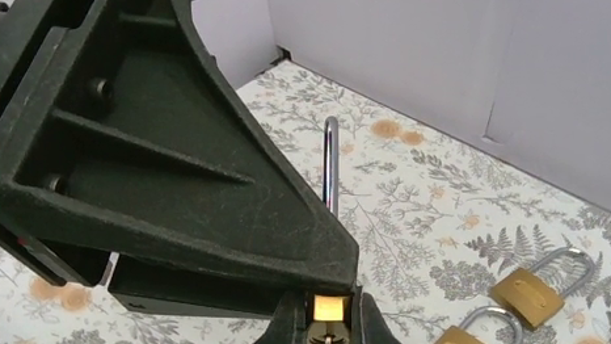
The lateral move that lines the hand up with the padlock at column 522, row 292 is 18 cm to the right.
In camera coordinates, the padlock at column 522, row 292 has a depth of 51 cm.
